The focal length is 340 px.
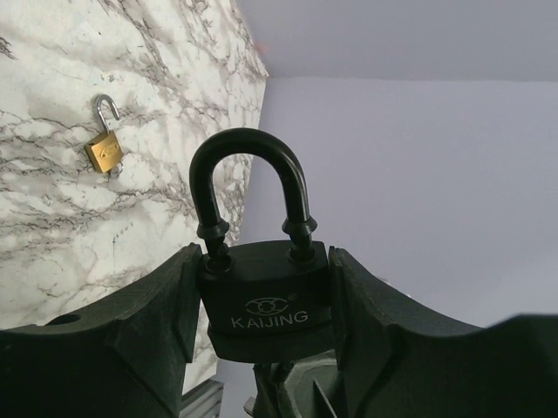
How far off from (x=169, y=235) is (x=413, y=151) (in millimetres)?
551

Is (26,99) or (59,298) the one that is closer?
(26,99)

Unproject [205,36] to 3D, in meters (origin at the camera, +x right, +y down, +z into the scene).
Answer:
(-0.121, -0.280, 0.536)

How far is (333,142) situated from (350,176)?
0.306 feet

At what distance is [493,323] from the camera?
2.145 feet

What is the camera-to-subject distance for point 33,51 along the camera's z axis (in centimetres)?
27.6

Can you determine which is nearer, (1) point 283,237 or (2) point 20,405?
(2) point 20,405

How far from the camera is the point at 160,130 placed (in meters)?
0.453

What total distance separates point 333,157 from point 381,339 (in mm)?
751

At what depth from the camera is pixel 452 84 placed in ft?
2.512

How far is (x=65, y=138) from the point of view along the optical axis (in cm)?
31.4

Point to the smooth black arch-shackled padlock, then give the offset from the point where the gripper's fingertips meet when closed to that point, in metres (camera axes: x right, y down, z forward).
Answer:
(264,309), offset (0.000, 0.019, -0.016)

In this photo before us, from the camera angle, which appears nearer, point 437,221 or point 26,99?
point 26,99

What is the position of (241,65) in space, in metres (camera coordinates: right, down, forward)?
(-0.081, -0.298, 0.686)

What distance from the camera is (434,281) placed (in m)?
0.696

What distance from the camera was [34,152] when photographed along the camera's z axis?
0.287 meters

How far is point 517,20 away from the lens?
585 millimetres

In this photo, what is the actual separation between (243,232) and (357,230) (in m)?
0.259
